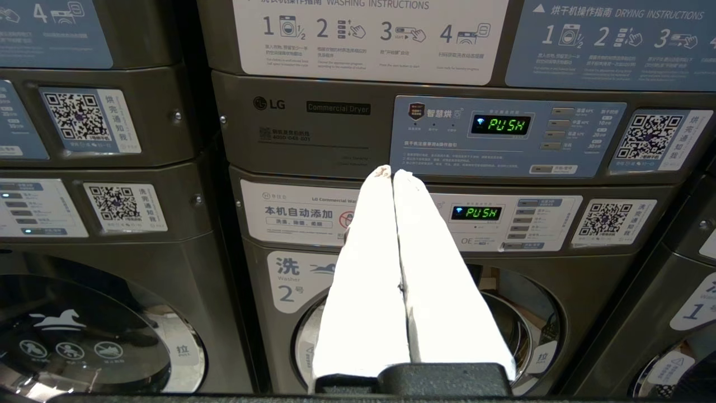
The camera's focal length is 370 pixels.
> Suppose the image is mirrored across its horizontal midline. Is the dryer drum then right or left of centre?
Left
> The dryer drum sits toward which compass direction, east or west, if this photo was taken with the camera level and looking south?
East
